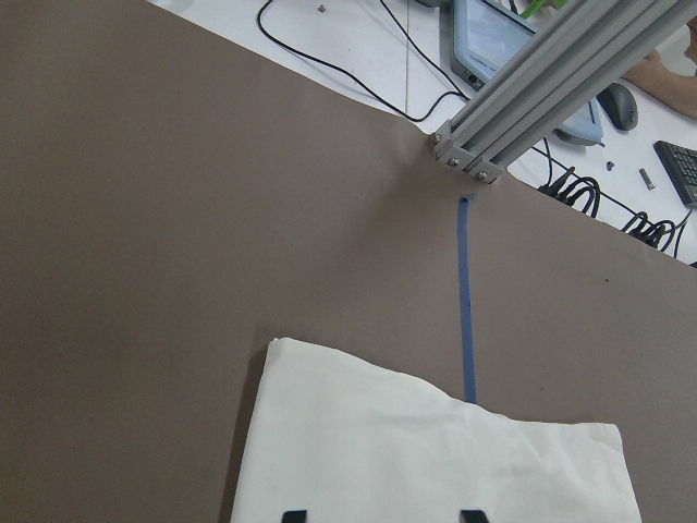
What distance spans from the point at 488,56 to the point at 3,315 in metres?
0.746

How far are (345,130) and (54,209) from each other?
22.8cm

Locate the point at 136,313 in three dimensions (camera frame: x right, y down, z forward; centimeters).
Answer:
(-11.3, 2.6, 27.0)

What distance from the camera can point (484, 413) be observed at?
358mm

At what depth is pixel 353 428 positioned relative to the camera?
11.93 inches

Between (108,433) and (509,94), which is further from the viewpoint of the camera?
(509,94)

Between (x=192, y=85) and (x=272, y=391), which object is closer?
(x=272, y=391)

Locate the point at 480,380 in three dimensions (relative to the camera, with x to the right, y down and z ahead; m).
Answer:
(0.096, 0.085, 0.371)

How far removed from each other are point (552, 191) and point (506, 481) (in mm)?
402

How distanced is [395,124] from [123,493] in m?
0.349

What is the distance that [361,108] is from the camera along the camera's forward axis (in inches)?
17.31

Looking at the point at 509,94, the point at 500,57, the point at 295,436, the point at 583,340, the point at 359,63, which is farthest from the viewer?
the point at 500,57

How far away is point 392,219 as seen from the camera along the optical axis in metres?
0.399

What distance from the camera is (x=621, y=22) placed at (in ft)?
1.085

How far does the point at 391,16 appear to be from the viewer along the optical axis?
0.740m

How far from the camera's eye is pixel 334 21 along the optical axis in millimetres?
664

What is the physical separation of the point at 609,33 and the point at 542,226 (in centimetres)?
20.0

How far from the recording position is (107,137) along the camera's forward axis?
310 millimetres

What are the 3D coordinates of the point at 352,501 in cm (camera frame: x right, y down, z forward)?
(0.2, 13.3, 28.3)

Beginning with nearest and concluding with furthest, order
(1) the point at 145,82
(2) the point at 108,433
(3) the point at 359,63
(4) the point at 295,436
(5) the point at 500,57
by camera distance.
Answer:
(2) the point at 108,433 → (4) the point at 295,436 → (1) the point at 145,82 → (3) the point at 359,63 → (5) the point at 500,57

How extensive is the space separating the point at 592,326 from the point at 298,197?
0.300 metres

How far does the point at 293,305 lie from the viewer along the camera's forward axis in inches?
12.66

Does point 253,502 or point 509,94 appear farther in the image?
point 509,94
